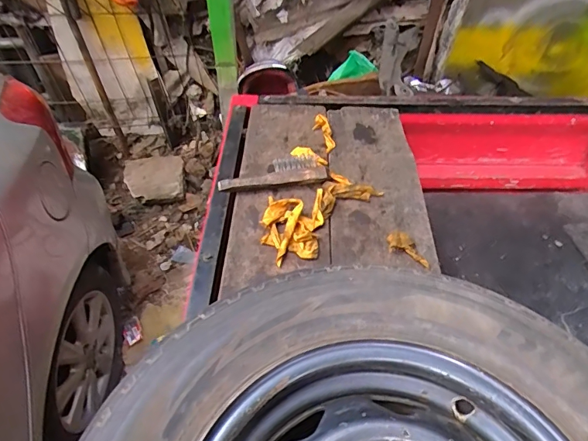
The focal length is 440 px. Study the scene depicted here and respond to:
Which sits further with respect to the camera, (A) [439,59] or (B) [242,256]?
(A) [439,59]

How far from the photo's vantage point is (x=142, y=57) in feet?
5.64

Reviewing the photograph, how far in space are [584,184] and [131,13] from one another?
160.0 cm

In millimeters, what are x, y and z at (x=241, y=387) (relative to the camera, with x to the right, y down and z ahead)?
(-50, 156, 409)

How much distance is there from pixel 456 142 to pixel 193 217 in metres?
1.11

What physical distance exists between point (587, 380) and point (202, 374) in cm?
35.6

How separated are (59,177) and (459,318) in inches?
40.53

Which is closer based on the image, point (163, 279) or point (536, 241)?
point (536, 241)

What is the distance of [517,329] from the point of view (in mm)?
441

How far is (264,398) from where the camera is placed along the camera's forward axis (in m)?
0.41

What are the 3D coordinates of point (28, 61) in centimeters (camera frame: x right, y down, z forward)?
(-103.6, -61.8, 171.8)

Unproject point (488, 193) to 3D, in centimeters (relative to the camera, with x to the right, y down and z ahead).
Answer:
(56.7, -7.9, 127.9)

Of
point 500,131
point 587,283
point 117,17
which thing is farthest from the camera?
point 117,17

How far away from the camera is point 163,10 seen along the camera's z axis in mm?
1612

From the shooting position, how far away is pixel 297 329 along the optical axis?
1.465ft

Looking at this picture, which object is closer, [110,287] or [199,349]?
[199,349]

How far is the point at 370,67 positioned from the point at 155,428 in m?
1.42

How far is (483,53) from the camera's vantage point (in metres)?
1.62

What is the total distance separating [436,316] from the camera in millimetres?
453

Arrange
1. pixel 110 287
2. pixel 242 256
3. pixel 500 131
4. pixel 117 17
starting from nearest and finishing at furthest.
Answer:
pixel 242 256 → pixel 500 131 → pixel 110 287 → pixel 117 17

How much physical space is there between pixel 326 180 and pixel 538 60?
4.269ft

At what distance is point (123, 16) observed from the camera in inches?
64.18

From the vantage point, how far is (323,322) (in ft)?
1.49
